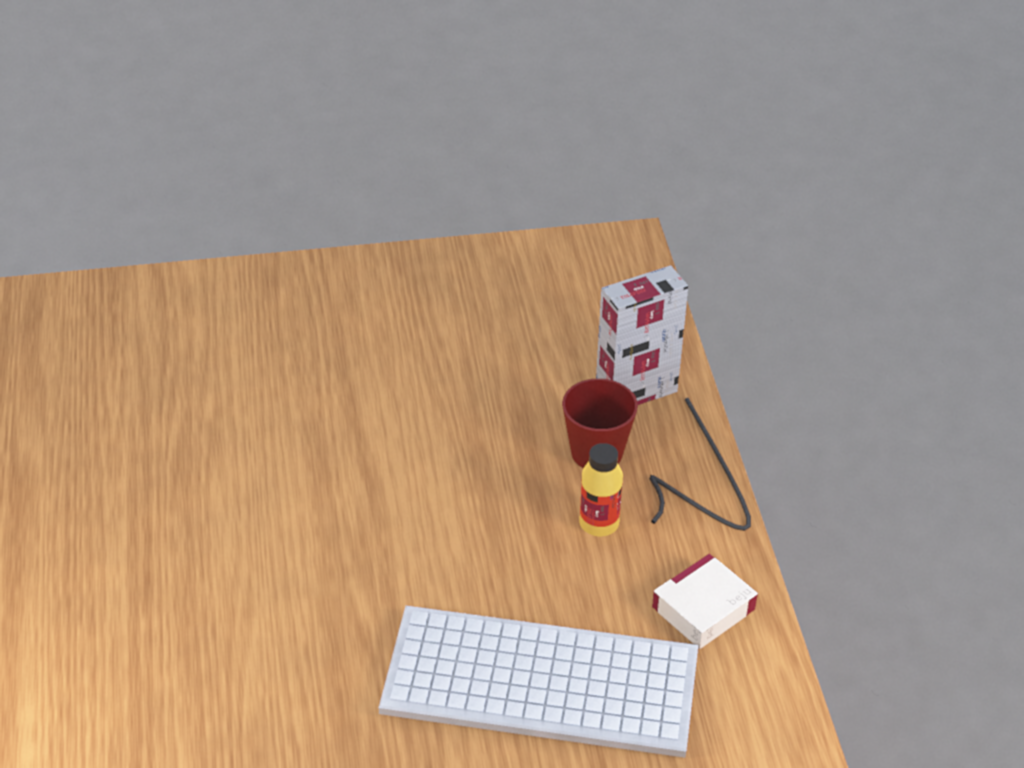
Q1. Say the depth of the cup at (598, 416). Reply in plain English.
A1. Approximately 2.05 m.

Q2. Quick one: depth of the box at (704, 600)? Reply in plain English.
A2. The box at (704, 600) sits about 1.86 m away.

Q3. What is the range offset of the spot at (471, 388) behind the keyboard at (542, 681)? Reply in plain English.
A3. The spot at (471, 388) is 0.32 m farther back.

Q4. depth of the spot at (626, 653)
Reply in plain English.
A4. The spot at (626, 653) sits about 1.83 m away.

Q5. Depth reading at the spot at (807, 444)? Reply in plain English.
A5. Its depth is about 3.06 m.

Q6. Distance, the cup at (598, 416) to the keyboard at (542, 681)? Reply in plain English.
A6. Just about 0.37 m.

